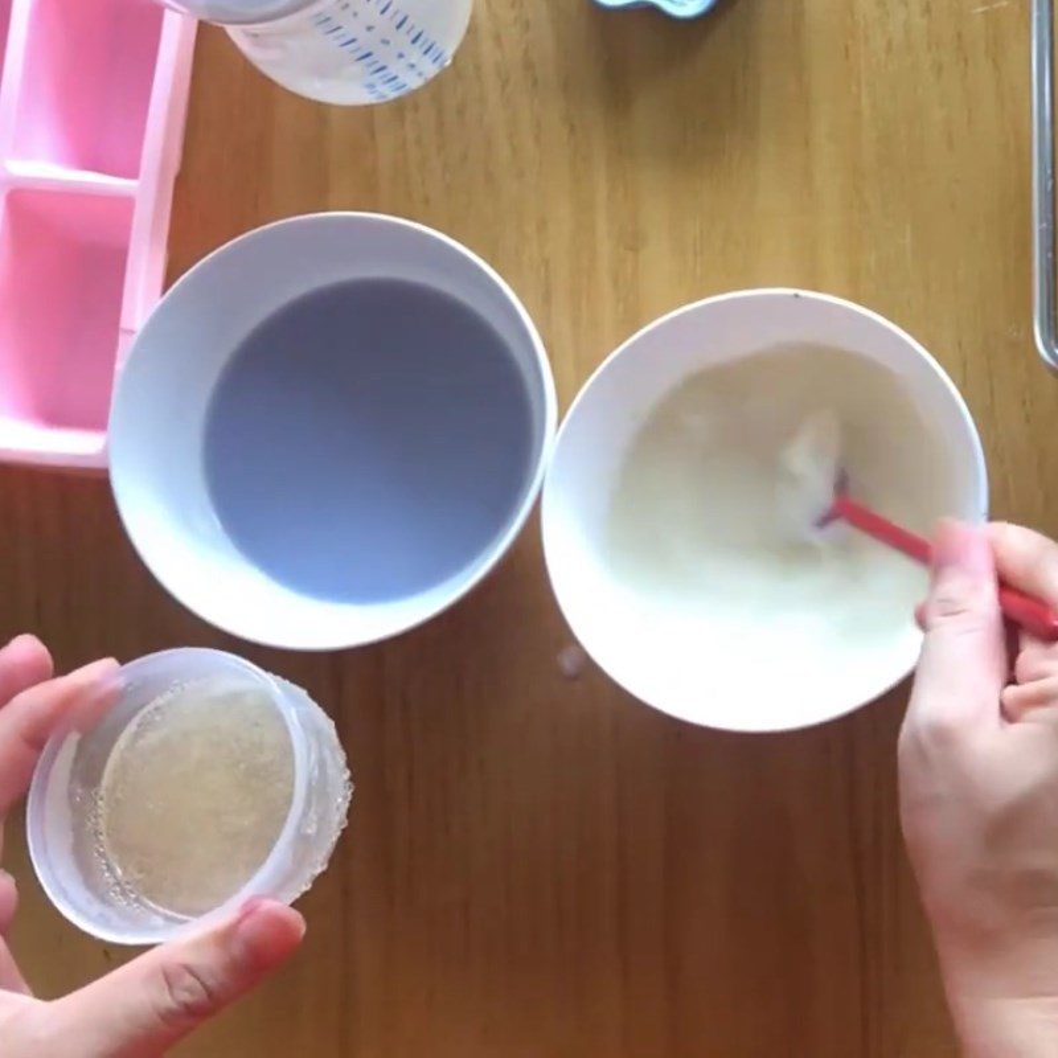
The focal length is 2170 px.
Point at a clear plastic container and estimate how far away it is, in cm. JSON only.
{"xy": [82, 788], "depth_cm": 61.1}
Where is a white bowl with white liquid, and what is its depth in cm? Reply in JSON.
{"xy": [725, 591], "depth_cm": 64.1}
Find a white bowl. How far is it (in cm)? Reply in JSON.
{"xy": [193, 380], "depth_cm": 65.4}
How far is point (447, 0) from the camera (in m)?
0.616
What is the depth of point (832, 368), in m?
0.631
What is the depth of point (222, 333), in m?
0.656
